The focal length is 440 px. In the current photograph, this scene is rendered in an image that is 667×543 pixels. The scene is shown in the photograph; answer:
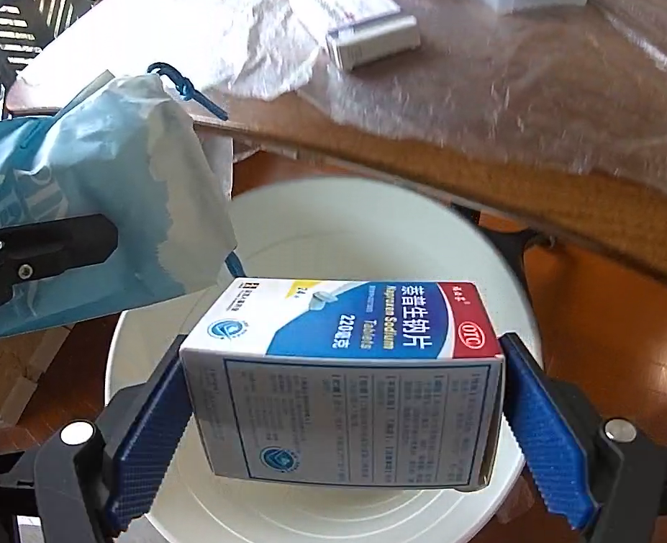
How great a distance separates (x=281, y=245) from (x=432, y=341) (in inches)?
10.10

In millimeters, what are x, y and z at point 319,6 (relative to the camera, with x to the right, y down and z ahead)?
(-10, -159, 233)

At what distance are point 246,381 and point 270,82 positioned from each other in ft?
0.591

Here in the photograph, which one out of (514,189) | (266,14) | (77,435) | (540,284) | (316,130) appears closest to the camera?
(77,435)

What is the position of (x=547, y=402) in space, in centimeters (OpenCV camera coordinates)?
(4.4, 2.8, 8.2)

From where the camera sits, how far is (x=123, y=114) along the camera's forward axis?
0.465ft

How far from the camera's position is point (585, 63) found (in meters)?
0.197

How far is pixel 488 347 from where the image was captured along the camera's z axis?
0.096m

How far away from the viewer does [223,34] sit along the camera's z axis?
0.871 feet

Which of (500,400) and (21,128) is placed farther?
(21,128)

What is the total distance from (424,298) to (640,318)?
1.021 metres

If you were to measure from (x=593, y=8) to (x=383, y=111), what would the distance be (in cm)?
18.6

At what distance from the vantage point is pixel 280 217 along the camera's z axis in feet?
1.086

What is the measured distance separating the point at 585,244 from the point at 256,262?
0.252m

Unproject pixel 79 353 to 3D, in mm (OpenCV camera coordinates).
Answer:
(-706, 241, 1077)

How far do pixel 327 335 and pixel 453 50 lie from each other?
0.619 ft

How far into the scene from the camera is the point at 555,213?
0.158 m

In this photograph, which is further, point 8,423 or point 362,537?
point 8,423

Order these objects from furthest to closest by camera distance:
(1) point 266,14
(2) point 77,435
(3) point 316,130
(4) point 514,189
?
(1) point 266,14, (3) point 316,130, (4) point 514,189, (2) point 77,435

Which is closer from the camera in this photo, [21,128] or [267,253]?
[21,128]

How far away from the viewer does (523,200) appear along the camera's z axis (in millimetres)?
163

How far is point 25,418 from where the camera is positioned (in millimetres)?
995

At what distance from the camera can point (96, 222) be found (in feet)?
0.446
